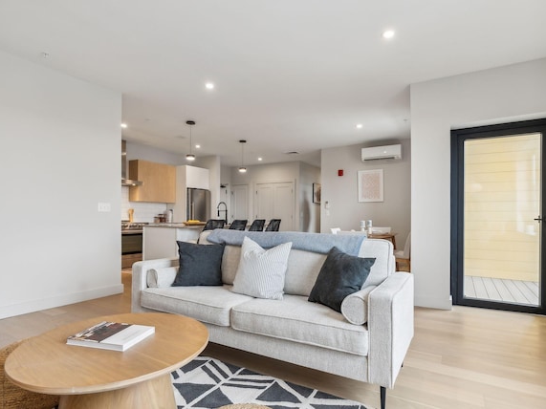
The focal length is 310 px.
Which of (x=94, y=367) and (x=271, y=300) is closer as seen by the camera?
(x=94, y=367)

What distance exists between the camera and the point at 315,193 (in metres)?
10.2

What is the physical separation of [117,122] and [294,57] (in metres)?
2.54

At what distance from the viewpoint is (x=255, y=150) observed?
783 centimetres

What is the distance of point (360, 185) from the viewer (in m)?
7.01

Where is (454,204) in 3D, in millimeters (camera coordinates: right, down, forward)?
(2172, -6, 3691)

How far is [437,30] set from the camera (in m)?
2.69

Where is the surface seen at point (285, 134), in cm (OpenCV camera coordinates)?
(26, -141, 629)

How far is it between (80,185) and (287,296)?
9.86 feet

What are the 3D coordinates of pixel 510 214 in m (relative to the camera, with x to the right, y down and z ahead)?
(2.72, 0.12, 3.52)

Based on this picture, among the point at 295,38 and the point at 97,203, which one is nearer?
the point at 295,38

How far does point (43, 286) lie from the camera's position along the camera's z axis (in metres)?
3.51

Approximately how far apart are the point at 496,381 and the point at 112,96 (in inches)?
192

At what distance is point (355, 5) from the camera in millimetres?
2398

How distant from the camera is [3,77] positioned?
3242 mm

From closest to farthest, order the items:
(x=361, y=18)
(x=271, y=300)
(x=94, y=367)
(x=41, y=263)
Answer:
(x=94, y=367) → (x=271, y=300) → (x=361, y=18) → (x=41, y=263)

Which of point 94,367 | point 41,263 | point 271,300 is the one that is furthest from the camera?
point 41,263

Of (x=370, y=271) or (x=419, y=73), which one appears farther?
(x=419, y=73)

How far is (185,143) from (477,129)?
565cm

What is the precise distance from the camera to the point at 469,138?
3.66 metres

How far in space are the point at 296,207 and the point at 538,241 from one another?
20.4 feet

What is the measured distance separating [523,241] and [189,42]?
4.11 metres

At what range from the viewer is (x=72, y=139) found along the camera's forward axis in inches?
149
